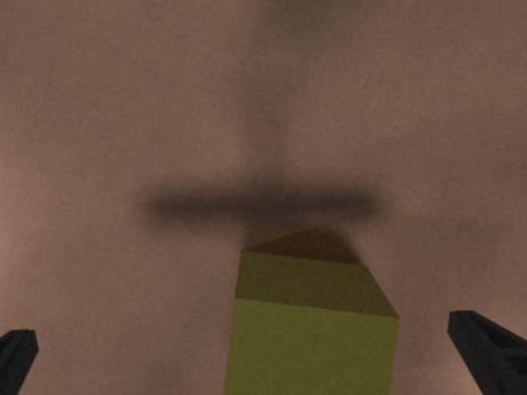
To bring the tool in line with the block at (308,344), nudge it right.
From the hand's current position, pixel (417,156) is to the right.
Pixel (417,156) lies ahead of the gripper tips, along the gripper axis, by 8.9 cm.
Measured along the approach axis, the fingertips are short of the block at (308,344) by 2.8 cm.
